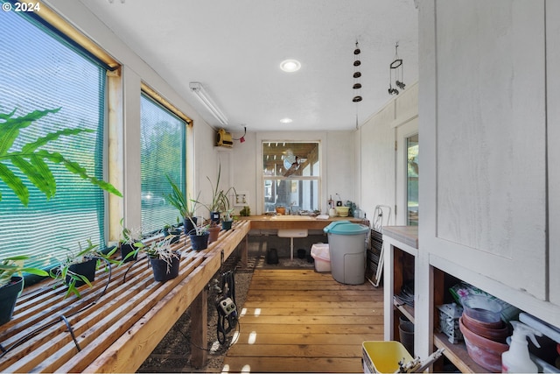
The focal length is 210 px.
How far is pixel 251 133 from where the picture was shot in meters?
4.13

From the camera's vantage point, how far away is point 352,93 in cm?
244

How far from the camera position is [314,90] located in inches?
93.5

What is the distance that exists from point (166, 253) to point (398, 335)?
5.35 ft

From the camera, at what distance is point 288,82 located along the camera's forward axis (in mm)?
2189

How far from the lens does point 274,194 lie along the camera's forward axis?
4262 mm

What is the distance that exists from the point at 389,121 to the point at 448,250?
234 centimetres

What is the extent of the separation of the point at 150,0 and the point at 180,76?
86cm

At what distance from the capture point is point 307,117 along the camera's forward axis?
3.34m

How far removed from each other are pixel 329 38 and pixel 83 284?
2151 mm

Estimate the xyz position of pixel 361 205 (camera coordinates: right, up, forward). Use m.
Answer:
(1.50, -0.34, 3.76)

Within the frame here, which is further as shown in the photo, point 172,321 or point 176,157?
point 176,157

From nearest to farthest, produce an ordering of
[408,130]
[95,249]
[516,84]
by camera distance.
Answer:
[516,84], [95,249], [408,130]

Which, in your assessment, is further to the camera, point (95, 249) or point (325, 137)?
point (325, 137)

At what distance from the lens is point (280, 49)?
1.65 m

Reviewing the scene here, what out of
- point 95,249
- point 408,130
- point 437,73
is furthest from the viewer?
point 408,130

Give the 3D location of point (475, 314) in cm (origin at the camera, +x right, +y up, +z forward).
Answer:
(80, -52, 84)

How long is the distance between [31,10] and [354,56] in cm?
203

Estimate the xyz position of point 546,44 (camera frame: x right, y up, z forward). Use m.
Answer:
(0.69, 0.37, 0.53)

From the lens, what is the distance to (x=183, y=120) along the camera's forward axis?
9.07ft

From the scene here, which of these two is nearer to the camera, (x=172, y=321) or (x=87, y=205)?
(x=172, y=321)

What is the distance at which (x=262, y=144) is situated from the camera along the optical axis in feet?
13.7
